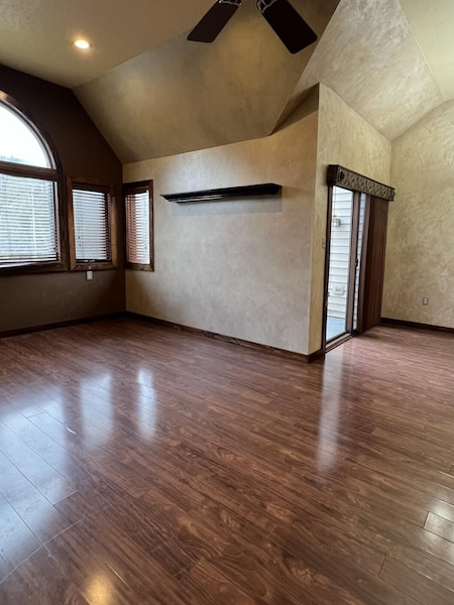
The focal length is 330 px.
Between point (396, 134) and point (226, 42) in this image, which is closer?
point (226, 42)

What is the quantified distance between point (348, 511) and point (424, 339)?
12.6 feet

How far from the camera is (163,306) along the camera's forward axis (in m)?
5.59

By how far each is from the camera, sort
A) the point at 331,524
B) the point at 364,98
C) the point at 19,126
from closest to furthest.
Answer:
the point at 331,524
the point at 364,98
the point at 19,126

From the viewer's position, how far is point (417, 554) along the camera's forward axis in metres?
1.52

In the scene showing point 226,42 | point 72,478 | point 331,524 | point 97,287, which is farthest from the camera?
point 97,287

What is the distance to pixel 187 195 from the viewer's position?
4.76 m

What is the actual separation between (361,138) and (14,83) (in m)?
4.76

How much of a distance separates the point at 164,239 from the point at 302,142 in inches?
105

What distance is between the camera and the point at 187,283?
203 inches

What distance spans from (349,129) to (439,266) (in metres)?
2.62

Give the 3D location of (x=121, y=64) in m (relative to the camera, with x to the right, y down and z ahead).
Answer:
(-1.30, -3.00, 4.10)

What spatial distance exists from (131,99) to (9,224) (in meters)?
2.43

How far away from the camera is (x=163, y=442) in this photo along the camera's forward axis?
7.86 ft

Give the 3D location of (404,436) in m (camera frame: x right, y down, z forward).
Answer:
(1.31, 0.98, 2.41)

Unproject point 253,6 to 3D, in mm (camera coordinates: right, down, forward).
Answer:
(247, -2640, 2823)

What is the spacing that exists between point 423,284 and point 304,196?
2935mm

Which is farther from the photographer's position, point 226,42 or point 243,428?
point 226,42

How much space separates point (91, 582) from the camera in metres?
1.45

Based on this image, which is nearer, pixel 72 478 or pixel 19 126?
pixel 72 478

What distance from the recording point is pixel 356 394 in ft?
10.1

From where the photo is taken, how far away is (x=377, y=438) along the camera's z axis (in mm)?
2392

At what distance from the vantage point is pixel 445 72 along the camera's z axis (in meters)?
3.87
